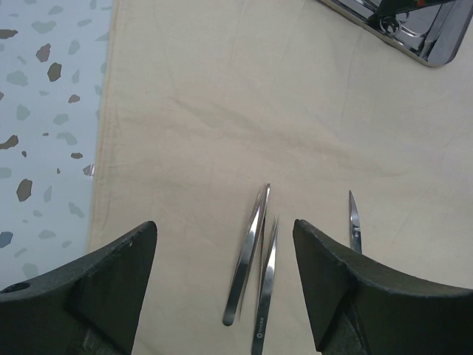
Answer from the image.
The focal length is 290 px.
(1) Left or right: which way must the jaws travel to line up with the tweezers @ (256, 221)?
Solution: right
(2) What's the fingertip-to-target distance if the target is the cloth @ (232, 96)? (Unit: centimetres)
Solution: 19cm
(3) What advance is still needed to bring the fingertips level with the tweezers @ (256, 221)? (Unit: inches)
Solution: 3in
